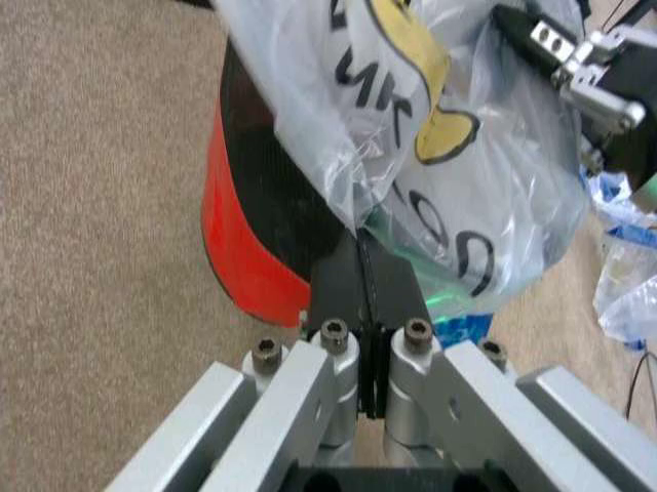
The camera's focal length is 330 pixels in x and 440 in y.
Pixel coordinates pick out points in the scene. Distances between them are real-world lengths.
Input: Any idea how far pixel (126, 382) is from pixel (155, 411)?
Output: ~3.8 cm
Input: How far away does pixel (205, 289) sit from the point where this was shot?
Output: I'd say 42.2 cm.
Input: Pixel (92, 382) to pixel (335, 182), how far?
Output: Somewhere around 34.6 cm.
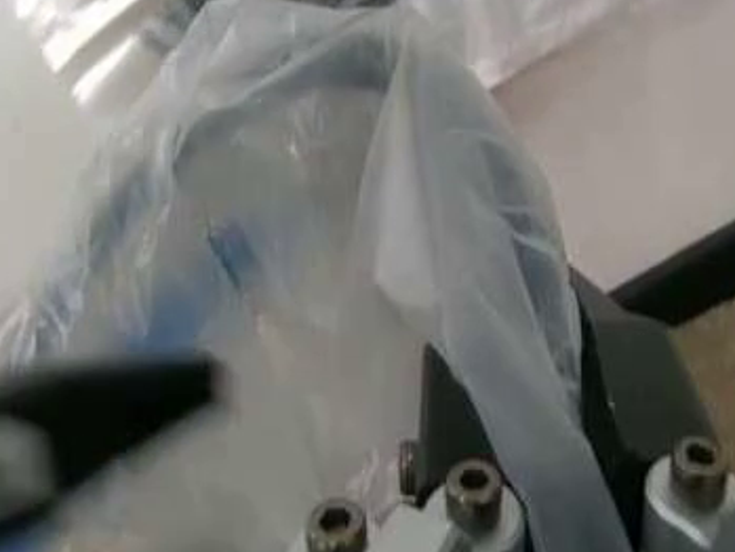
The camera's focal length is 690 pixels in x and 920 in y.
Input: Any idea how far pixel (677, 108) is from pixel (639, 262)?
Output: ~9.6 cm
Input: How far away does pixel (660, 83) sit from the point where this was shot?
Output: I'd say 39.6 cm.
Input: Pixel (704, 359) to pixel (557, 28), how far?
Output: Somewhere around 23.7 cm.
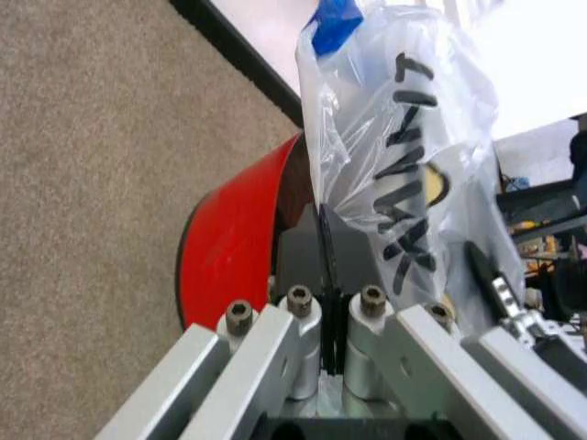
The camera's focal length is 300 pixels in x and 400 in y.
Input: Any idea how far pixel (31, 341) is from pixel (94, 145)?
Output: ~16.9 cm
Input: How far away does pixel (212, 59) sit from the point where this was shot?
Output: I'd say 50.0 cm.
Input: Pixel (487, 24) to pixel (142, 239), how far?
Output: Somewhere around 54.9 cm.
